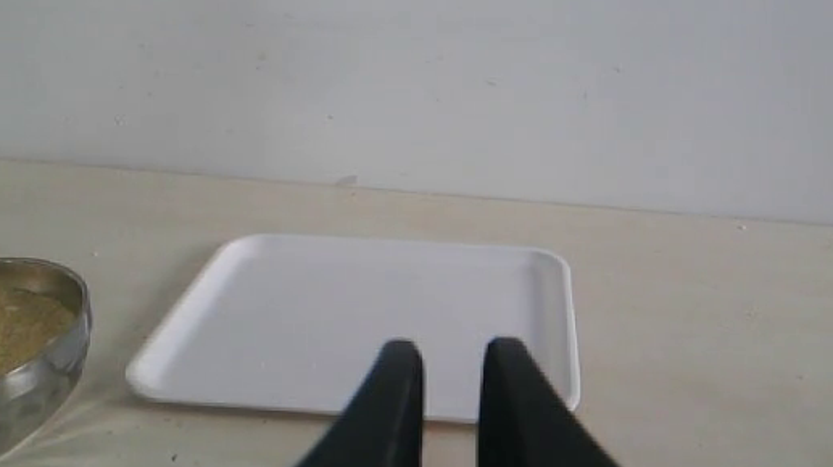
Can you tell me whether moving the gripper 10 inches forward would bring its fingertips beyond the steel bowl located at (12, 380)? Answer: Yes.
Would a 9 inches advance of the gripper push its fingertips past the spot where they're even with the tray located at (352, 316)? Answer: No.
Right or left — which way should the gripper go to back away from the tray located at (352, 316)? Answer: Right.
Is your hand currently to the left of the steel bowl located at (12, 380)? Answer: No.
